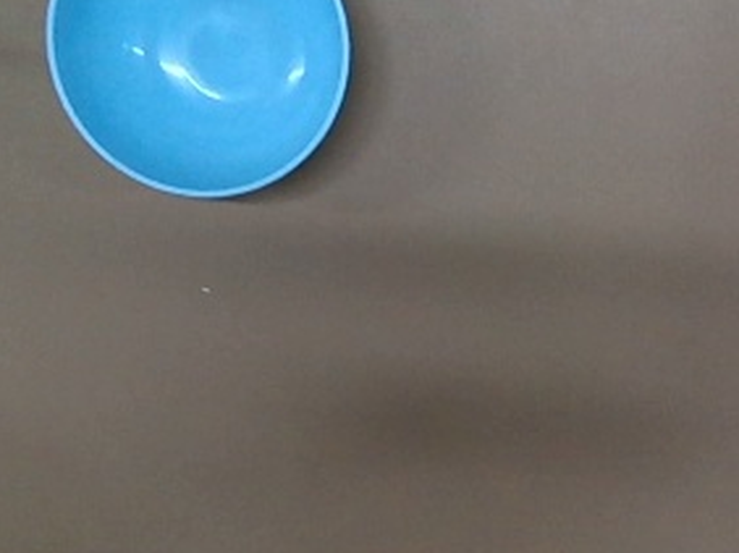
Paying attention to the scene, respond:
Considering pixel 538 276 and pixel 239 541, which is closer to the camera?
pixel 538 276

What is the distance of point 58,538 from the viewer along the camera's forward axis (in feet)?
1.945

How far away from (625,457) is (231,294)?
0.224m

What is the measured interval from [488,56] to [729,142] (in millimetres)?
129

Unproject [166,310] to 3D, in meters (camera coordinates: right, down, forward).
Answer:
(-0.103, 0.017, 0.555)

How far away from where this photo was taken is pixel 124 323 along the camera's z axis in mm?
560

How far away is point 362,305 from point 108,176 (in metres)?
0.144

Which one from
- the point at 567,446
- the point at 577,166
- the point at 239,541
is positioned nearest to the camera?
the point at 577,166

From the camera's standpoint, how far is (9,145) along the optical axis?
0.548 meters

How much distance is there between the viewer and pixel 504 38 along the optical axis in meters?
0.496

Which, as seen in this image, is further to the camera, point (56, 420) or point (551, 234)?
point (56, 420)

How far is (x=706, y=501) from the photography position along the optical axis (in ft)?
1.741

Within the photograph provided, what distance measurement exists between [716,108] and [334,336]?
0.229m

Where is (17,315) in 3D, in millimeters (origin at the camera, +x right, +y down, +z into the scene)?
(-181, 20, 568)

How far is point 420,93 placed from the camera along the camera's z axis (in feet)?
1.669

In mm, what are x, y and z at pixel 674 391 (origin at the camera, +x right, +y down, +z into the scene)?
(161, 61, 521)

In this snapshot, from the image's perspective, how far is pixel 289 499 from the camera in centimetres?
56.7

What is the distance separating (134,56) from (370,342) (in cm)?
18.2

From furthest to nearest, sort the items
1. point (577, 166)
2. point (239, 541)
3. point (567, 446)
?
point (239, 541)
point (567, 446)
point (577, 166)

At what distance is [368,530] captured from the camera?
0.564m

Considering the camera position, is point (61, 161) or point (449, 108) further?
point (61, 161)

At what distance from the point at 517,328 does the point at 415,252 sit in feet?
0.217

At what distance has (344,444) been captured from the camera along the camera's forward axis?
0.555 m
